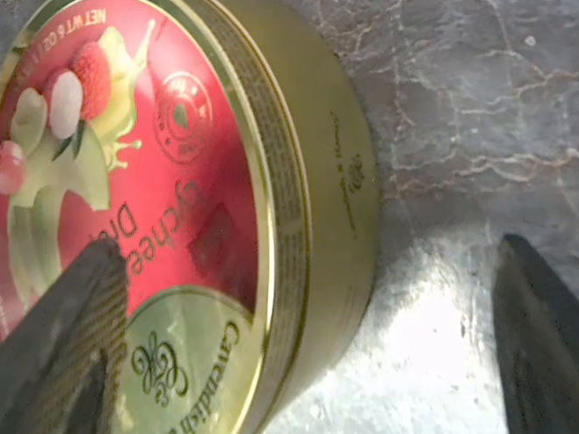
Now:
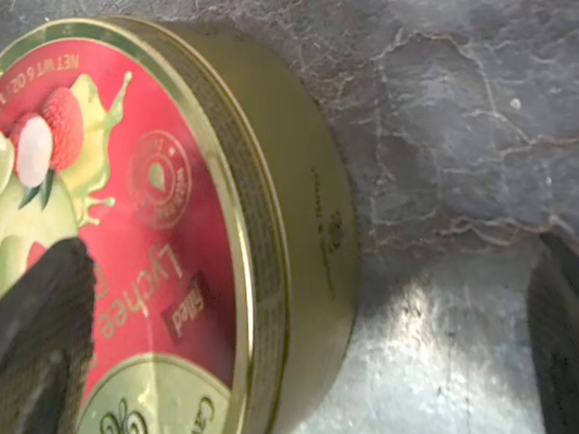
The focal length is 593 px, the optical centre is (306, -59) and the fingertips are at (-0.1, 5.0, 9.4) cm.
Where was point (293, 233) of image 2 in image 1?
[313, 174]
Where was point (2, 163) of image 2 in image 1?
[36, 119]
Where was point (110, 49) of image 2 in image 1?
[134, 0]
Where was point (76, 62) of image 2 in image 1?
[103, 16]
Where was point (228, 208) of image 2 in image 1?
[249, 143]
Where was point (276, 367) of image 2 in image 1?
[298, 295]
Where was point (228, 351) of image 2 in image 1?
[250, 276]
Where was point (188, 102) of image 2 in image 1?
[210, 47]
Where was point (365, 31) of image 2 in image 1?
out of view
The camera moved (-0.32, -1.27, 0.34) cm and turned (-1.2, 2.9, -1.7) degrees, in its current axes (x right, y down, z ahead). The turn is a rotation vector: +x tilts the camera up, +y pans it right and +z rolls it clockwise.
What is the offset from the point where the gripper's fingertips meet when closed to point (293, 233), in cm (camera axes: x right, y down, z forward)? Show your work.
Same point in image 1: (313, 174)
Lens distortion: small
Without the rotation = (313, 174) rotated by (1.2, -2.9, 1.7) degrees = (276, 160)
Disparity in y = 160 - 233 = -73 px
Pixels from centre = 160 - (-59) = 219 px
Depth = (focal length · move down - pixels from centre · move ahead) / disparity = (593 · (-1.27) - 219 · 0.34) / (-73) = (-753.11 - 74.46) / (-73) = -827.57 / (-73) = 11.3 cm
Right of the camera ≈ -0.3 cm
Down from the camera ≈ 5.2 cm
Offset = (right, down, depth) - fingertips = (-0.3, 5.2, 11.3) - (-0.1, 5.0, 9.4) = (-0.2, 0.2, 1.9) cm
Between the fingers? no
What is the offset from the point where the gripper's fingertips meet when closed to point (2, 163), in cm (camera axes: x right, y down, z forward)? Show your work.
Same point in image 1: (36, 119)
Lens distortion: small
Without the rotation = (36, 119) rotated by (1.2, -2.9, 1.7) degrees = (-4, 101)
Disparity in y = 101 - 163 = -62 px
Pixels from centre = 101 - (-59) = 160 px
Depth = (focal length · move down - pixels from centre · move ahead) / disparity = (593 · (-1.27) - 160 · 0.34) / (-62) = (-753.11 - 54.4) / (-62) = -807.51 / (-62) = 13.0 cm
Right of the camera ≈ -6.7 cm
Down from the camera ≈ 4.6 cm
Offset = (right, down, depth) - fingertips = (-6.7, 4.6, 13.0) - (-0.1, 5.0, 9.4) = (-6.6, -0.4, 3.6) cm
Between the fingers? no
